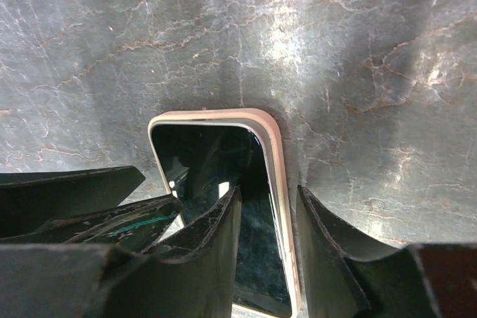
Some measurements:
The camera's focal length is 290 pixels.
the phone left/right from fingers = Left 2.6 cm
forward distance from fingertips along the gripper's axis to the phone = 1.8 cm
